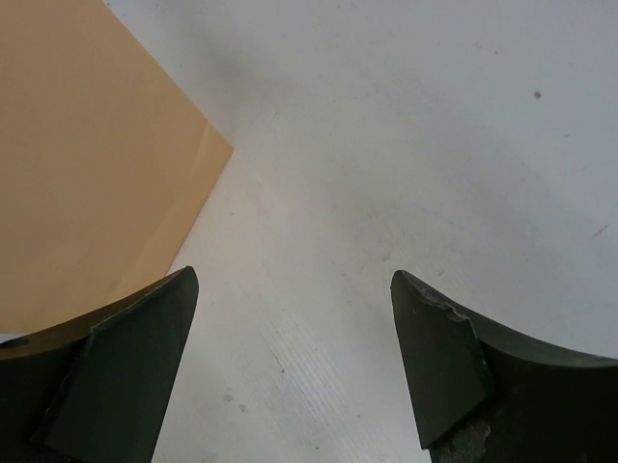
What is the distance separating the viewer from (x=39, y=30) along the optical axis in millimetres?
183

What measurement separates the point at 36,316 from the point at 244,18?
0.354 meters

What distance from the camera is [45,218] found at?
224 millimetres

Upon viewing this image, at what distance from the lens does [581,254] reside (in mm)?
297

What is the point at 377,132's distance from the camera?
0.353 meters

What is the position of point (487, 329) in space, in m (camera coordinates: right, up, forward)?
(0.041, -0.021, 0.087)

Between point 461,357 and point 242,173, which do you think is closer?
point 461,357

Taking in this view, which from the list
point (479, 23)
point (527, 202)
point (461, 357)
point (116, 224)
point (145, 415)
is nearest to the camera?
point (461, 357)

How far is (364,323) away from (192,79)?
0.314 meters

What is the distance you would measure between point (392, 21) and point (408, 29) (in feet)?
0.063

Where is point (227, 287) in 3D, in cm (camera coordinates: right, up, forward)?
(-7.7, -4.7, 35.4)

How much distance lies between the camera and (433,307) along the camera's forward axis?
10.3 centimetres

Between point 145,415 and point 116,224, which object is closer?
point 145,415

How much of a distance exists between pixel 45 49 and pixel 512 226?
337 millimetres

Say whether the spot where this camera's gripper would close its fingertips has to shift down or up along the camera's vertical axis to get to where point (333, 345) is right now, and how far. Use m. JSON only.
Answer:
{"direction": "down", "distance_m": 0.076}

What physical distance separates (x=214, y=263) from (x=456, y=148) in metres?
0.246

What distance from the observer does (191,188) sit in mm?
344

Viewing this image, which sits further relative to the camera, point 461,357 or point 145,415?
point 145,415

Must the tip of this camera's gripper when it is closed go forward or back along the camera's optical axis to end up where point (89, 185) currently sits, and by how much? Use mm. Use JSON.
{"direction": "forward", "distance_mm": 94}

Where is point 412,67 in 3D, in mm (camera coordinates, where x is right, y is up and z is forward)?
(99, 163, 359)

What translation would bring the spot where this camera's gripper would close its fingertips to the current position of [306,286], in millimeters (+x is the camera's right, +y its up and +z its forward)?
(4, -28, 189)

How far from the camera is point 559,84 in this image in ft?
1.072

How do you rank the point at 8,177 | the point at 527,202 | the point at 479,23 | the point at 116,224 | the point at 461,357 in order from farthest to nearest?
the point at 479,23 > the point at 527,202 > the point at 116,224 > the point at 8,177 > the point at 461,357

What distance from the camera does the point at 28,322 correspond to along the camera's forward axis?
0.796 feet

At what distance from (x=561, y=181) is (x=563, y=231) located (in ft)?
0.137

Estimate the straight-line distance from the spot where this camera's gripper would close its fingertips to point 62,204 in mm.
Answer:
171

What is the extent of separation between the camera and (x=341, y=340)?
0.323 meters
